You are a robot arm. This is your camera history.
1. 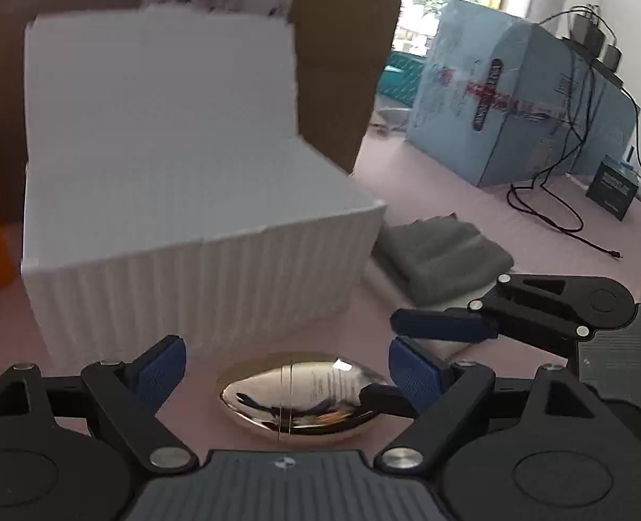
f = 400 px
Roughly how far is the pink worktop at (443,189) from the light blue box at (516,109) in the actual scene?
182 mm
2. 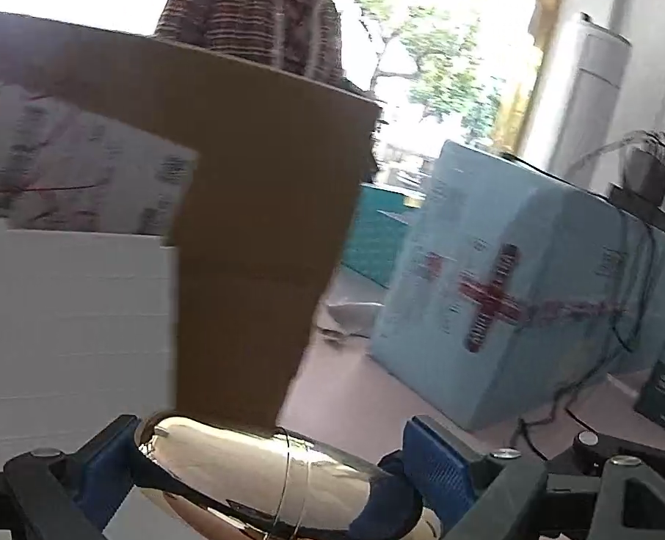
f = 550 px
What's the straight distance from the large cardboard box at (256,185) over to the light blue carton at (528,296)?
319 mm
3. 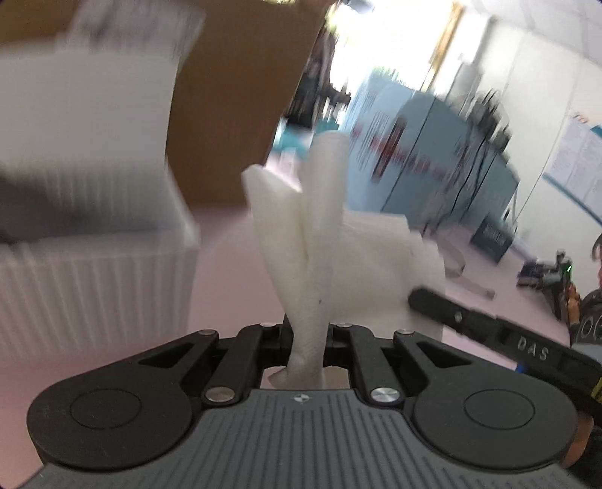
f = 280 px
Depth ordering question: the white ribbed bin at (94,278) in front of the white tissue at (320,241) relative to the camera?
no
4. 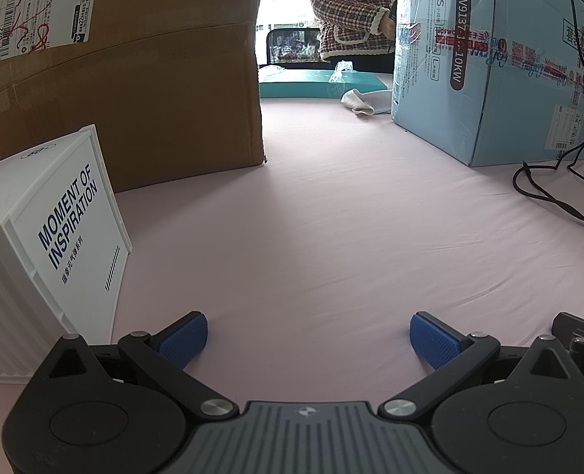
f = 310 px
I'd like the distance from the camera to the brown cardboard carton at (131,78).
219 mm
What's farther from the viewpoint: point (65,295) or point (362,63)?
point (362,63)
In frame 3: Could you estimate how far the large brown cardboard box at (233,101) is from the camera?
280 mm
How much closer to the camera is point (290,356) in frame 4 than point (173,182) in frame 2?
160 mm
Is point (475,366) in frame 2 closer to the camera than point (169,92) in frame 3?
no
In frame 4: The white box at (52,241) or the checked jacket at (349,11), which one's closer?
the white box
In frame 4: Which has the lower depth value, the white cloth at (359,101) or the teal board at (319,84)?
the white cloth
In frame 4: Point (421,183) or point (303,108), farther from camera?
point (303,108)
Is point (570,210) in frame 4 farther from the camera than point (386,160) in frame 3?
no
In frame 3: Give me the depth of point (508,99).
1835 mm
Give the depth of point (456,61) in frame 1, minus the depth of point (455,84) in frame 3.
-1279 mm
